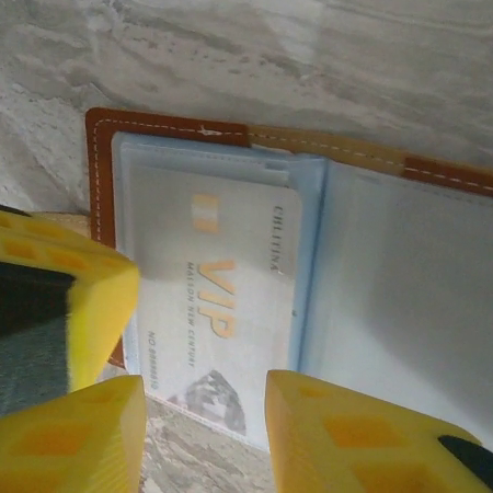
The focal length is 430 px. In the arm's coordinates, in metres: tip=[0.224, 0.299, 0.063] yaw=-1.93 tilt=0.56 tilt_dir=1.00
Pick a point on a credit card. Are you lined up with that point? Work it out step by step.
Credit card: pixel (221, 285)
Where the gripper would land: (265, 323)
Offset right in the image: about -0.014 m
Offset up in the image: about 0.009 m
Image right, in the arm's axes = (cos(yaw), sin(yaw)) = (cos(-1.93), sin(-1.93)) = (-0.352, -0.936)
Image up, in the arm's axes = (-sin(yaw), cos(yaw)) = (0.936, -0.352)
Move = offset right * image right + offset up * image up = -0.014 * (-0.352, -0.936) + 0.009 * (0.936, -0.352) = (0.013, 0.010) m
Goal = tip + move = (0.224, 0.299) + (0.013, 0.010) = (0.237, 0.309) m
Distance to move = sqrt(0.013^2 + 0.010^2) = 0.016 m
Lined up (within 0.02 m)? 0.016 < 0.02, so yes
